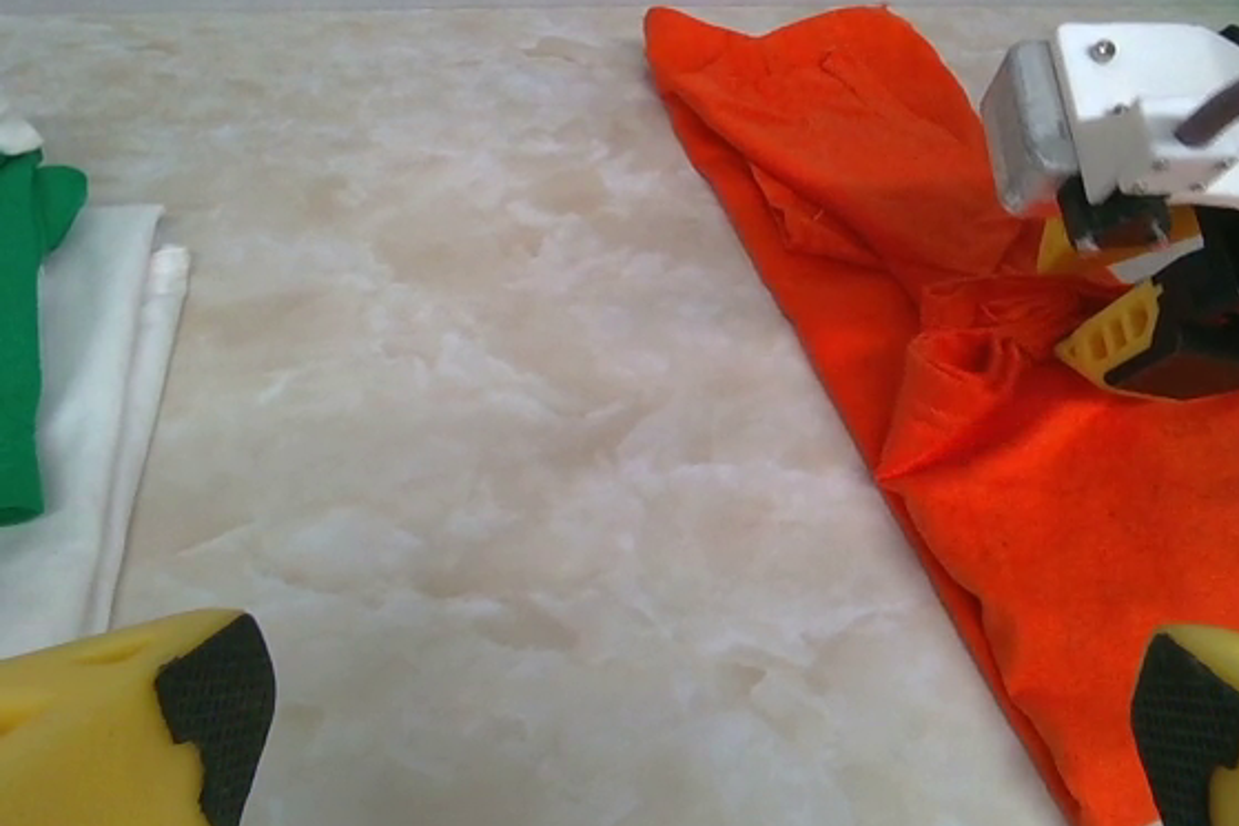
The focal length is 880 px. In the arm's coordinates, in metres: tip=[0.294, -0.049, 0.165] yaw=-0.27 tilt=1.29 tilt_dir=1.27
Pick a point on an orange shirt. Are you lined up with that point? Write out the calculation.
Orange shirt: pixel (1153, 537)
Where the gripper would land if lowered straight down: below the picture
Offset right in the picture ≈ 0.162 m
Offset up in the picture ≈ 0.120 m
Picture right, in the arm's axes = (cos(yaw), sin(yaw)) = (cos(-0.27), sin(-0.27)) = (0.964, -0.267)
Picture up, in the arm's axes = (-sin(yaw), cos(yaw)) = (0.267, 0.964)
Move = offset right × picture right + offset up × picture up = 0.162 × (0.964, -0.267) + 0.120 × (0.267, 0.964) = (0.188, 0.072) m
New position = tip + move = (0.294, -0.049) + (0.188, 0.072) = (0.482, 0.023) m
Distance to move = √(0.188² + 0.072²) = 0.201 m
Lined up (within 0.02 m)? 0.201 ≥ 0.02, so no
